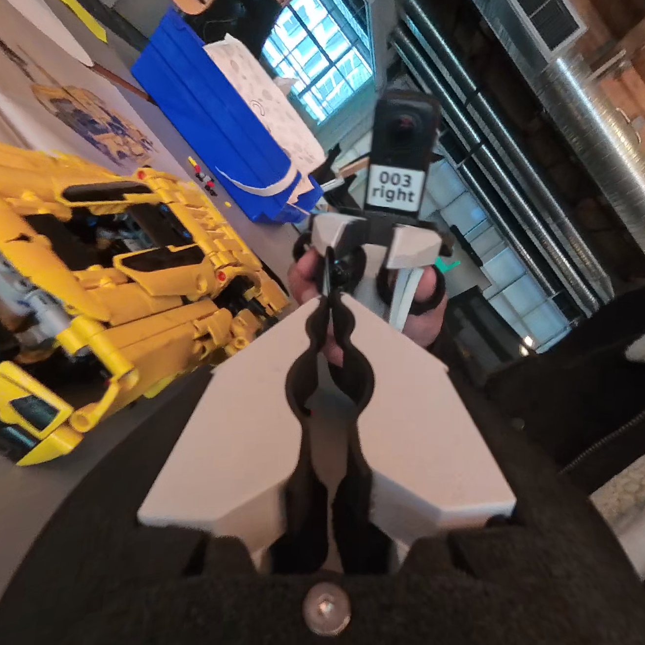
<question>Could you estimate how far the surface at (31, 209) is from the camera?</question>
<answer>0.144 metres</answer>
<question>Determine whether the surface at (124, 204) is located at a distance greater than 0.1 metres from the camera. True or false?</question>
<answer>true</answer>
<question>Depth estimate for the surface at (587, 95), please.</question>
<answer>3.064 metres</answer>
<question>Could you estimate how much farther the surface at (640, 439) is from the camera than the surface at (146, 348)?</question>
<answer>0.101 metres</answer>
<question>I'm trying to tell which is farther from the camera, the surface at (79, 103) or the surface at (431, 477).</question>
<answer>the surface at (79, 103)</answer>
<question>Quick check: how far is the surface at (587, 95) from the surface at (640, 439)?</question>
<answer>3.840 metres</answer>
